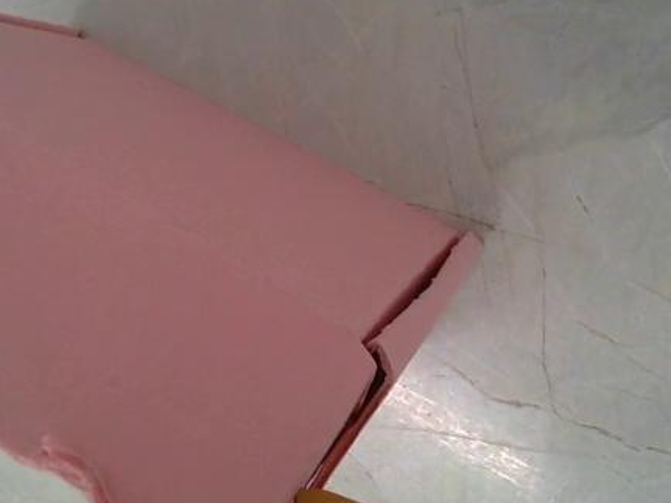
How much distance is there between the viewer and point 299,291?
0.099 meters

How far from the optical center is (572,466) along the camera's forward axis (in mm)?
185

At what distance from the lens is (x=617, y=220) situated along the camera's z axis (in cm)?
16.7

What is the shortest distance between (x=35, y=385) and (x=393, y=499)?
0.535ft

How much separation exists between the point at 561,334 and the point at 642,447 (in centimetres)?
3.9

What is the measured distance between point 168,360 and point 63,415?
0.016m

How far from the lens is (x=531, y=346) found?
182 millimetres

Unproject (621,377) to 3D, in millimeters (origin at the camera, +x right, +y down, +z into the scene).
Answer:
(78, 35, 175)

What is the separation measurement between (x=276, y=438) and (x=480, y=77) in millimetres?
124

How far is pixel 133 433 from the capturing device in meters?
0.071

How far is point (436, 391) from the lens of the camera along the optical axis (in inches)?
7.64

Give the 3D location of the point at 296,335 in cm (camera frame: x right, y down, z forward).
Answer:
(-0.6, 1.3, 9.1)

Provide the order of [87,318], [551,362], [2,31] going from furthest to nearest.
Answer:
[551,362]
[2,31]
[87,318]

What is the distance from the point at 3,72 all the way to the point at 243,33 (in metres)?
0.079

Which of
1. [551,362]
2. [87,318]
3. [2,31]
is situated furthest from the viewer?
[551,362]

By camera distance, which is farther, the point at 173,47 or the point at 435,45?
the point at 173,47

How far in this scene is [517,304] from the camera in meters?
0.180

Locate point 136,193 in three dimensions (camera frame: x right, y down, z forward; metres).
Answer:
(-0.035, -0.010, 0.104)

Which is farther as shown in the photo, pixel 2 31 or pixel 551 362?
pixel 551 362

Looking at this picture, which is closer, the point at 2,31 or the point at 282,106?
the point at 2,31

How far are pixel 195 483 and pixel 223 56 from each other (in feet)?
0.500

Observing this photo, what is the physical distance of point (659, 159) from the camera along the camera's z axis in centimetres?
16.1

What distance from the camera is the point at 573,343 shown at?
0.177m
